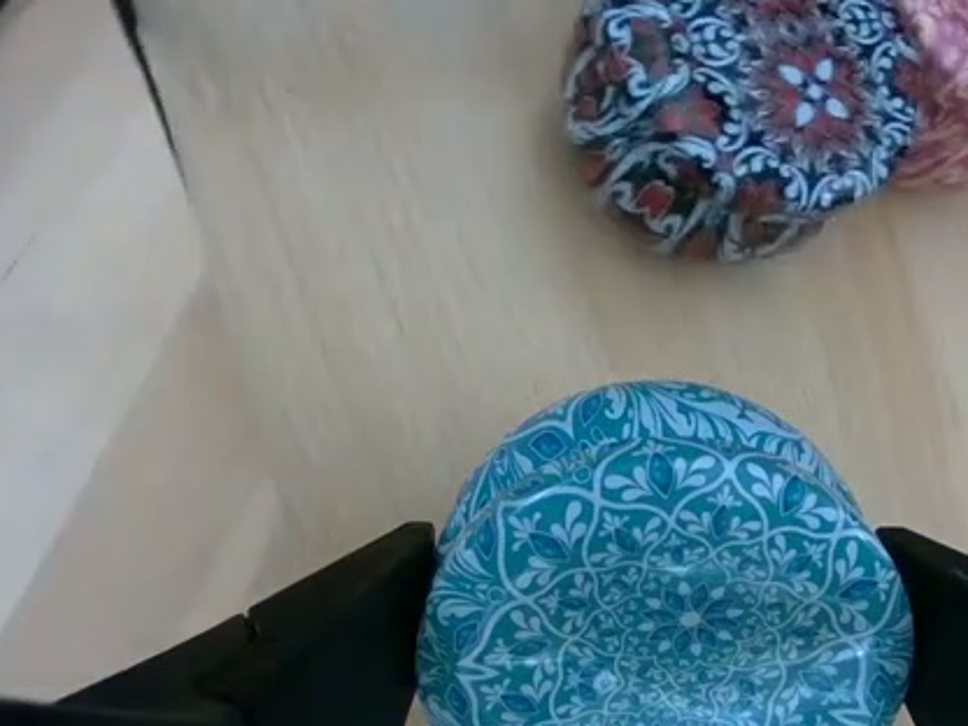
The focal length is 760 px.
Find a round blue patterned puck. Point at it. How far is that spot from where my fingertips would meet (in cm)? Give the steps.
Where the fingertips would meet: at (651, 558), depth ≈ 11.0 cm
Round blue patterned puck: at (664, 631), depth ≈ 8.6 cm
Ahead = object depth − fingertip depth = 8.6 − 11.0 = -2.4 cm
Right of the fingertips ≈ -0.1 cm
Down from the fingertips ≈ 0.4 cm
Distance = √(ahead² + right² + down²) = √((-2.4)² + (-0.1)² + 0.4²) = 2.4 cm
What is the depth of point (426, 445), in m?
0.14
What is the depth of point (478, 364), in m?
0.14
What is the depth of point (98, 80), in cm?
26.9
